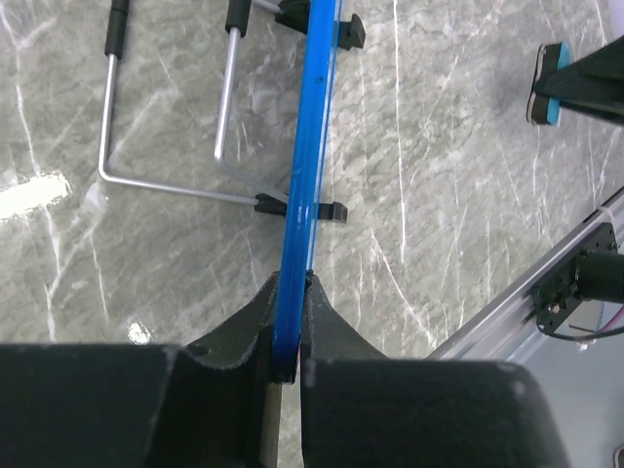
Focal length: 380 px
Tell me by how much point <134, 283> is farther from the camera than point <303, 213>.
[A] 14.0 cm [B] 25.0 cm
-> [A]
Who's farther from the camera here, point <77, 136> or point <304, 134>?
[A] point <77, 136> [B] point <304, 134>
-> [A]
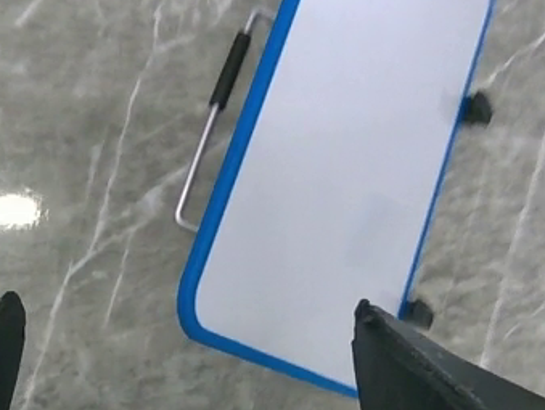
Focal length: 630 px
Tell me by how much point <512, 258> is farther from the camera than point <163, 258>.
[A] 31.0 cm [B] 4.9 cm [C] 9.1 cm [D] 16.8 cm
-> [C]
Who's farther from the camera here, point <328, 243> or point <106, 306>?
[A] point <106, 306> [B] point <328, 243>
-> [A]
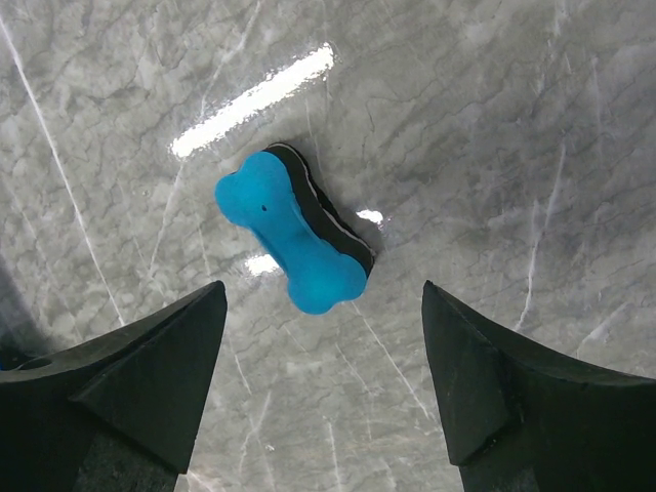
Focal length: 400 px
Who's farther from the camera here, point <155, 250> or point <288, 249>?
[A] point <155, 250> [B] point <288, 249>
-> [A]
